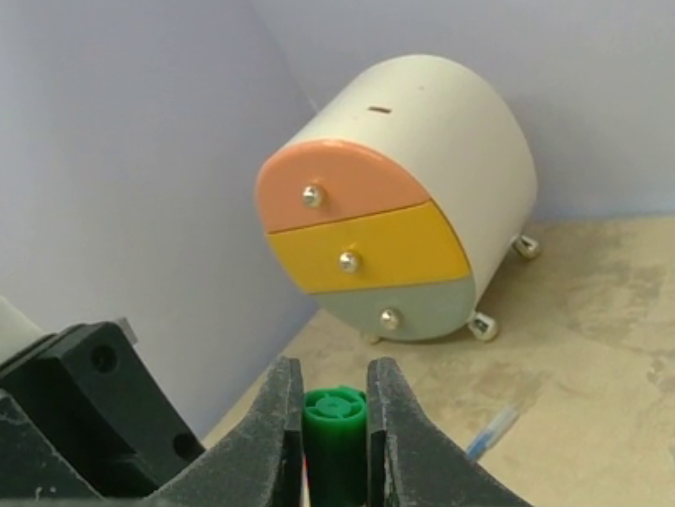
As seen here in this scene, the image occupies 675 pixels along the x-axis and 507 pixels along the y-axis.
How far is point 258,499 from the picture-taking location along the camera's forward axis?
76 mm

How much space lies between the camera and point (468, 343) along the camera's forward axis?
0.722m

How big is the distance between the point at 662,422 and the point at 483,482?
500 millimetres

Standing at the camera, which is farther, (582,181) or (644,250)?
(582,181)

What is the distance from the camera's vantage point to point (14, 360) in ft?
0.632

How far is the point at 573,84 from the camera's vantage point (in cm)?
72.1

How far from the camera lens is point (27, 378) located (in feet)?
0.608

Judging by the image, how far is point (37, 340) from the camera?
0.202m

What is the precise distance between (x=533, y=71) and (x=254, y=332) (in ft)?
1.529

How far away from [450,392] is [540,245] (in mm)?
218

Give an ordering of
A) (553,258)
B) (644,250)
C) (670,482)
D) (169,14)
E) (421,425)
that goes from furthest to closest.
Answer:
(169,14) > (553,258) > (644,250) > (670,482) > (421,425)

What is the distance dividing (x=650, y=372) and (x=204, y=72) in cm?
62.1

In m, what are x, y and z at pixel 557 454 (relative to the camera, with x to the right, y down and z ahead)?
(0.170, 0.156, 0.549)

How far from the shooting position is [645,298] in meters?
0.635

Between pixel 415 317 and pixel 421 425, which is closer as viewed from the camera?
pixel 421 425

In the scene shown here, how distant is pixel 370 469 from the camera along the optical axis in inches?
3.82

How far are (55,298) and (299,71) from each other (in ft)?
1.412

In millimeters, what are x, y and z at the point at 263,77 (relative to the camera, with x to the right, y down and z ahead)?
(-97, -228, 961)

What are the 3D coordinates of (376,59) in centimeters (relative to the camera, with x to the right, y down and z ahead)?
(4.6, -22.9, 87.1)

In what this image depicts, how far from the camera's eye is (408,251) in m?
0.654

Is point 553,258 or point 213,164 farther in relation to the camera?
point 213,164

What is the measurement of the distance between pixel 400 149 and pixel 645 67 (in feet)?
0.805

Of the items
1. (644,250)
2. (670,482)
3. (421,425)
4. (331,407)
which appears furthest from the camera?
(644,250)
